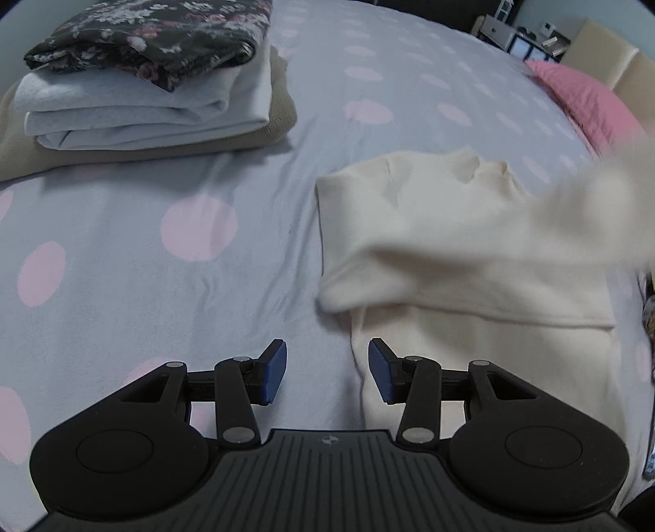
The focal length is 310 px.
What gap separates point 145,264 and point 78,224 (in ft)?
0.350

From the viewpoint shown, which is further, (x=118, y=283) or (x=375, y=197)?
(x=375, y=197)

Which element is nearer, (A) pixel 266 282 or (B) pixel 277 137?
(A) pixel 266 282

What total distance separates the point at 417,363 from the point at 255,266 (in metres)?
0.173

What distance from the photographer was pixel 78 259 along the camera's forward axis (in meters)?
0.214

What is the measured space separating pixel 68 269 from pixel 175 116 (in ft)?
0.570

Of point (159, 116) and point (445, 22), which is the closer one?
point (159, 116)

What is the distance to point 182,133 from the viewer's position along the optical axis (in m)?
0.248

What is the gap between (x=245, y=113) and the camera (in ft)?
0.819

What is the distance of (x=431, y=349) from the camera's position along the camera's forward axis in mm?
226

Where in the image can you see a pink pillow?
(581, 102)

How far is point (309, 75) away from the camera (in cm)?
43.0

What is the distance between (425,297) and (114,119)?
1.071 ft

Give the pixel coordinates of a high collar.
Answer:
(430, 228)

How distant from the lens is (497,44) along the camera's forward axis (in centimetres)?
126.4

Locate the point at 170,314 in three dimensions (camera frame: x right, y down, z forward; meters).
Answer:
(-0.122, 0.032, 0.212)

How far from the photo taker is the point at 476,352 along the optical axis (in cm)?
23.4

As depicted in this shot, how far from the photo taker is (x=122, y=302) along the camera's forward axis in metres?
0.207

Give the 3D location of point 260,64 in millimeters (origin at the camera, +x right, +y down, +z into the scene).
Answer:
(-79, -240, 286)
